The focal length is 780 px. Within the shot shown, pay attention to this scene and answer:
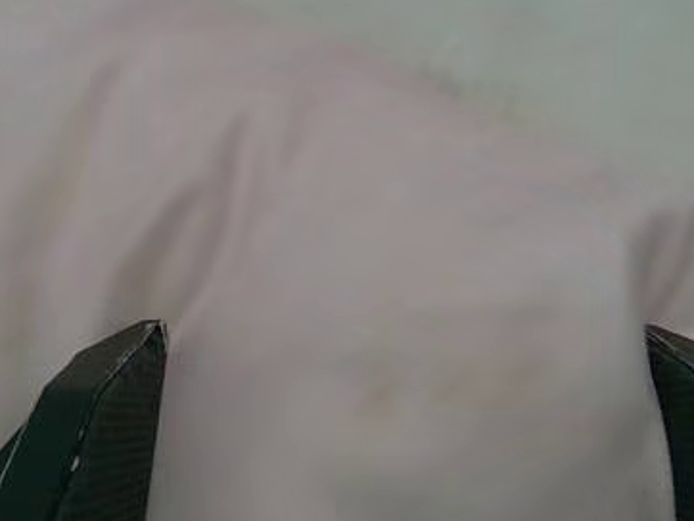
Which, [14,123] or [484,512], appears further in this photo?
[14,123]

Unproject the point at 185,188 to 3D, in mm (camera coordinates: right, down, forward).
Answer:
(-26, -12, 125)

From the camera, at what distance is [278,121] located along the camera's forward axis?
0.442 ft

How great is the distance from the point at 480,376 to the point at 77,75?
0.305ft

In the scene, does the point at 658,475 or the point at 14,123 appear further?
the point at 14,123

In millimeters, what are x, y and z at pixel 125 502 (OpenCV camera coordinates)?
(-25, 27, 87)

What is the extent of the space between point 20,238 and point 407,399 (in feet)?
0.225

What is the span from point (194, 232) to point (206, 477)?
3.9 cm

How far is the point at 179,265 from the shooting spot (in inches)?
4.79

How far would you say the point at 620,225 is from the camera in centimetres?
11.7

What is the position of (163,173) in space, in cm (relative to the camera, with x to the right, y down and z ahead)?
(-3.0, -1.4, 12.8)

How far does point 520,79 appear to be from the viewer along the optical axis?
277 mm

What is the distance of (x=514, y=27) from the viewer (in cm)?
30.0

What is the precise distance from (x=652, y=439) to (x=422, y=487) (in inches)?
1.18

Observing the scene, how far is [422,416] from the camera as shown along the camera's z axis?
9.8 cm

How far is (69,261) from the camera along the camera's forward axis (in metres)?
0.122

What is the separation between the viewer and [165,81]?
14.2cm

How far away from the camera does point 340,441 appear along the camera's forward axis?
99 millimetres

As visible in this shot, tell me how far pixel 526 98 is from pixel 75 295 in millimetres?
192

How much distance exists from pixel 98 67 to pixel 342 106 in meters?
0.046

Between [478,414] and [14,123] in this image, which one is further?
[14,123]
